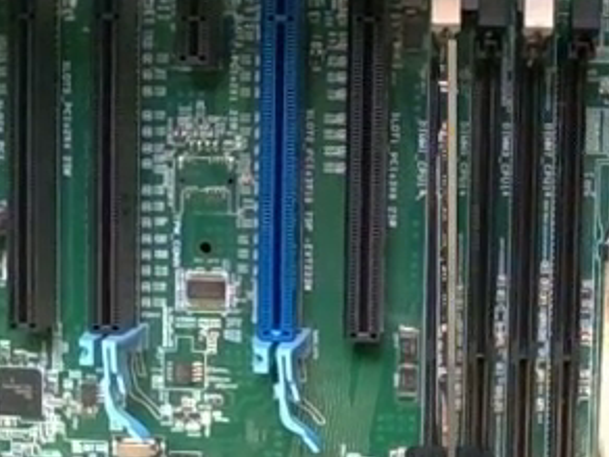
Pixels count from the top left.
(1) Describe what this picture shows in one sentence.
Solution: A close view of a green computer motherboard with several long black slots, one blue slot, light blue latches and a row of memory slots on the right.
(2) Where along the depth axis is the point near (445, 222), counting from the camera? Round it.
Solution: 20 cm
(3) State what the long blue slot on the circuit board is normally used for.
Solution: Plugging in an expansion card
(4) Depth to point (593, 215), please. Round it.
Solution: 19 cm
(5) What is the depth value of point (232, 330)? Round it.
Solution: 21 cm
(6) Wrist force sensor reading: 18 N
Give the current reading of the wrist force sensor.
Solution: The wrist force sensor reads 18 N.
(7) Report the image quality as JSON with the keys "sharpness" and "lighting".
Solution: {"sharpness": "somewhat blurry", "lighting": "adequate"}
